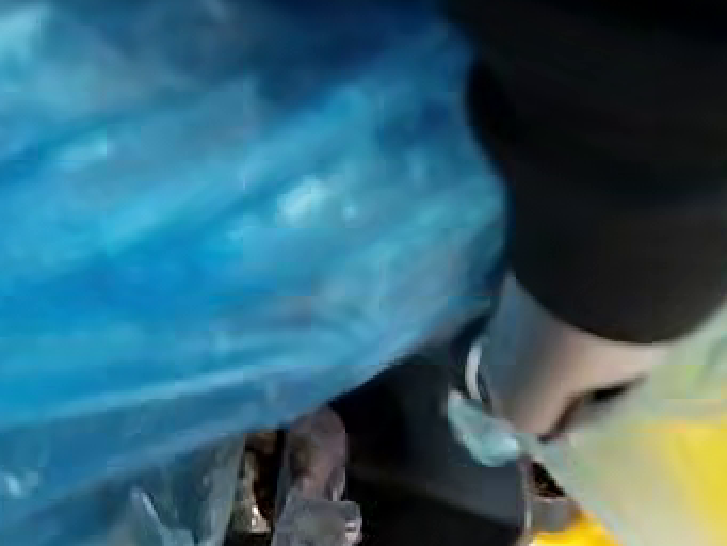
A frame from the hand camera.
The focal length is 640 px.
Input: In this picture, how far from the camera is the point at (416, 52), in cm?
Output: Measured from the camera, the point at (416, 52) is 9 centimetres away.
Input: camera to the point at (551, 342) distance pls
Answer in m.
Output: The point at (551, 342) has a depth from the camera of 0.09 metres.
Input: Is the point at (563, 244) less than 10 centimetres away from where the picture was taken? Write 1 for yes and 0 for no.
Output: 1
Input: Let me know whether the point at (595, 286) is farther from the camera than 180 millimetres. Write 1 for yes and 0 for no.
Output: 0
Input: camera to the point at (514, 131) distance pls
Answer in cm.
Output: In camera coordinates, the point at (514, 131) has a depth of 7 centimetres.
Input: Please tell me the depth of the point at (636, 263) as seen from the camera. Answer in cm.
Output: In camera coordinates, the point at (636, 263) has a depth of 7 centimetres.
